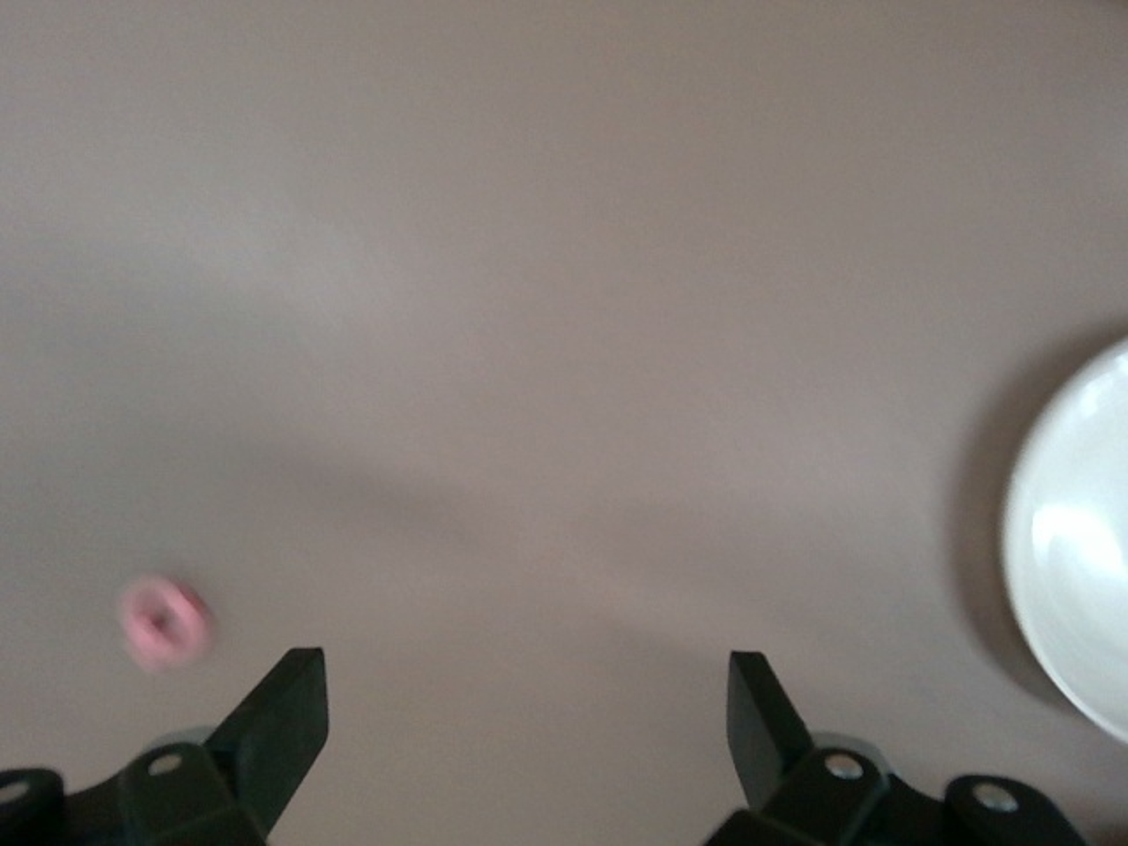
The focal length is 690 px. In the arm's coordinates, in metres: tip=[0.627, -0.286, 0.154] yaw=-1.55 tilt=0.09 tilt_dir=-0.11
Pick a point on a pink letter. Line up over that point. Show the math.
Pink letter: pixel (164, 621)
Going straight down, the gripper lands at: (545, 563)
Gap right in the picture ≈ -0.181 m
Gap up in the picture ≈ -0.024 m
Picture right, in the arm's axes = (cos(yaw), sin(yaw)) = (cos(-1.55), sin(-1.55)) = (0.021, -1.000)
Picture up, in the arm's axes = (-sin(yaw), cos(yaw)) = (1.000, 0.021)
Move = gap right * picture right + gap up * picture up = -0.181 * (0.021, -1.000) + (-0.024) * (1.000, 0.021) = (-0.028, 0.180) m
Target = tip + move = (0.627, -0.286) + (-0.028, 0.180) = (0.599, -0.106) m
Distance to move = sqrt((-0.028)^2 + 0.180^2) = 0.182 m
Lined up before the move (within 0.02 m)? 0.182 >= 0.02, so no
